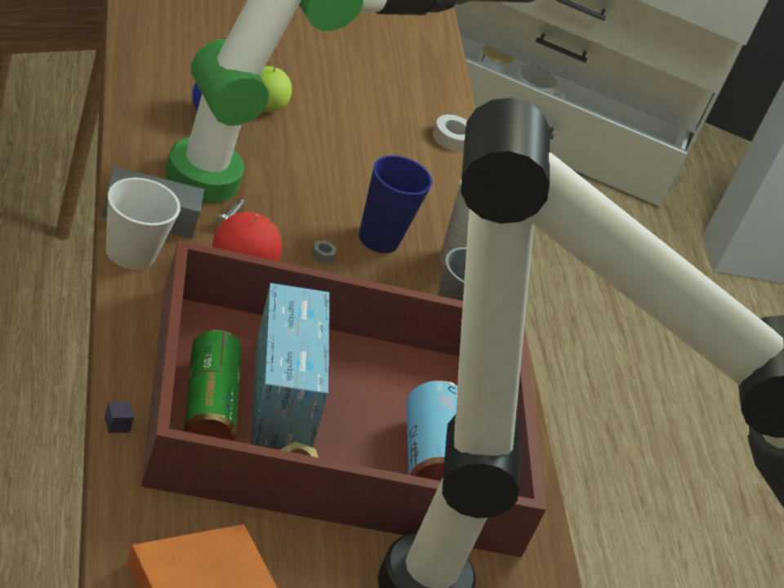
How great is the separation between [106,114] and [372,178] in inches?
13.95

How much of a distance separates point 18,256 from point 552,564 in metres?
1.64

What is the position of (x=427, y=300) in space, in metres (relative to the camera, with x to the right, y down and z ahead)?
(0.040, 0.008, 2.017)

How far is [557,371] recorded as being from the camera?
344.2cm

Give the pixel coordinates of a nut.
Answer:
[323,251]

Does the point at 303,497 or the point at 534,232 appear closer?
the point at 303,497

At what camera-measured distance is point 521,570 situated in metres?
1.85

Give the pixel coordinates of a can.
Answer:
[214,385]

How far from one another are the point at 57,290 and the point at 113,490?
1.48 metres

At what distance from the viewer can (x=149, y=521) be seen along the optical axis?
5.759 ft

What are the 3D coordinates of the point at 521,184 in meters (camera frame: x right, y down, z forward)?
(0.103, -0.087, 1.428)

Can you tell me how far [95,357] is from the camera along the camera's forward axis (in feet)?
6.24

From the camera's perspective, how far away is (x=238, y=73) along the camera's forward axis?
2049 millimetres

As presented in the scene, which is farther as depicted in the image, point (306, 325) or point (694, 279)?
point (306, 325)

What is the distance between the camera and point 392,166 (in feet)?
7.10

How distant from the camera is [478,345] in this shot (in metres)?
1.55

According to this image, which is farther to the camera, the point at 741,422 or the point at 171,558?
the point at 741,422

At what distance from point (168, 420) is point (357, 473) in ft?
0.63

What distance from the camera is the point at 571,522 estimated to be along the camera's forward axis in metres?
3.14
